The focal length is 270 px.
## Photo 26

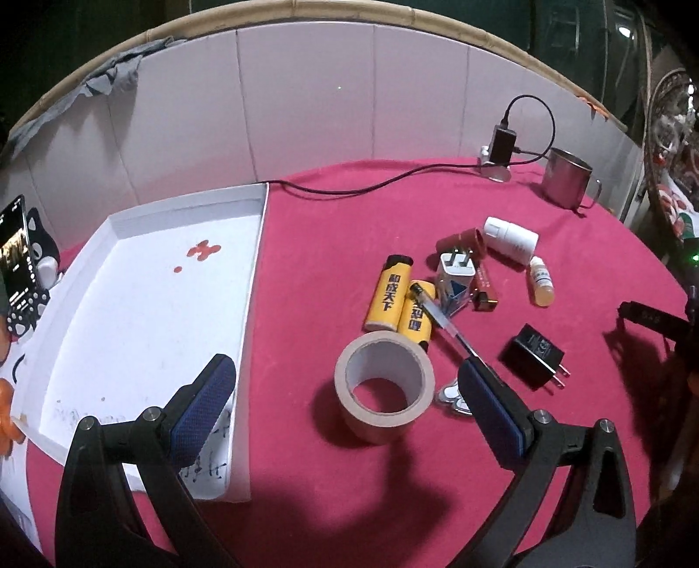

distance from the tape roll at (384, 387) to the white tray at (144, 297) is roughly 234 mm
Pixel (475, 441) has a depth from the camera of 131 mm.
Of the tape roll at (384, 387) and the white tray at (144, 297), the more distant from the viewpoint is the white tray.
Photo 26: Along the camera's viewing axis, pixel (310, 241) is 269 mm out.
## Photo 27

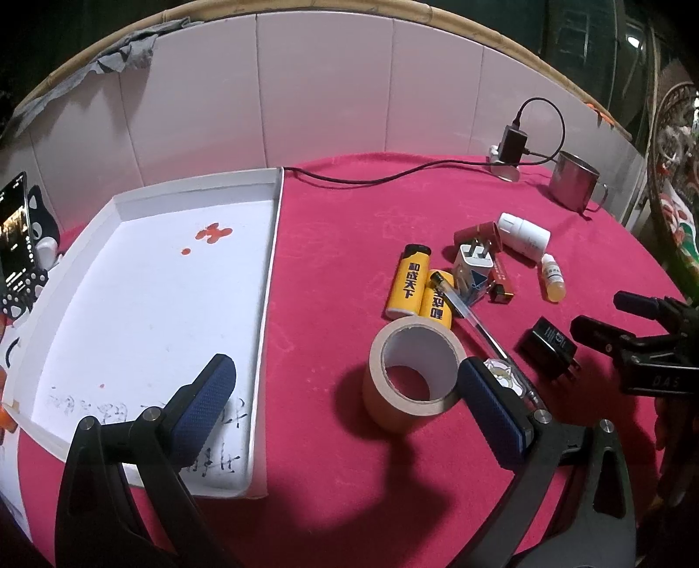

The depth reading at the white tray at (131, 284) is 198 mm.
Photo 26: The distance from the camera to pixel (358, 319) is 201 mm.
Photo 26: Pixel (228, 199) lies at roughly 291 mm from the camera.
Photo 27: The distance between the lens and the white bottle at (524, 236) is 226 mm.
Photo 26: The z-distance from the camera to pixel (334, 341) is 188 mm.
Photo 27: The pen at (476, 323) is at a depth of 169 mm.
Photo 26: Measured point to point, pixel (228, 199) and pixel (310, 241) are 122 mm apart.
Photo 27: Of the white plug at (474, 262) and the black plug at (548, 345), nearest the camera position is the black plug.
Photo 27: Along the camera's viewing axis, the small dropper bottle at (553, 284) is 195 mm out.
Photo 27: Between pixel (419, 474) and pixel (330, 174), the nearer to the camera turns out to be pixel (419, 474).
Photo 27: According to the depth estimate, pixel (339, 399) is 147 mm from the camera.
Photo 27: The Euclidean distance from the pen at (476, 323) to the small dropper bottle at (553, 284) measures 108 mm.
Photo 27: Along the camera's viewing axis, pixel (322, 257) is 233 mm out.
